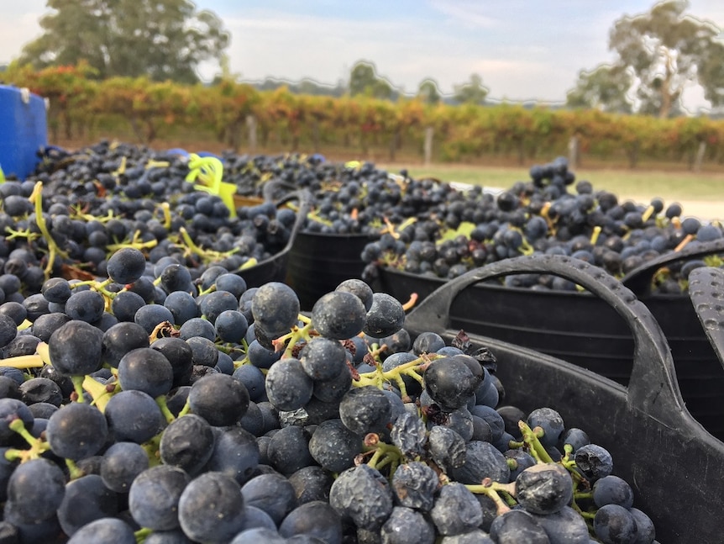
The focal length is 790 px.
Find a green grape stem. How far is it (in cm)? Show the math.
Location: (44, 229)
Edges: (35, 183), (49, 276)
Size in pixels = √((49 − 35)² + (276 − 183)²) = 94 px
Real size ≈ 4.5 cm
Depth = focal length × real size / size in pixels = 790 × 4.5 / 94 = 37.8 cm
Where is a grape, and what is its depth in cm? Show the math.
Location: (157, 497)
Edges: (146, 526), (170, 465)
Size in pixels = √((170 − 146)² + (526 − 465)²) = 66 px
Real size ≈ 1.7 cm
Depth = focal length × real size / size in pixels = 790 × 1.7 / 66 = 20.3 cm
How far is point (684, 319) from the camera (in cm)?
38.0
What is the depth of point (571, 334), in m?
0.38
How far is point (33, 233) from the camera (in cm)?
38.4
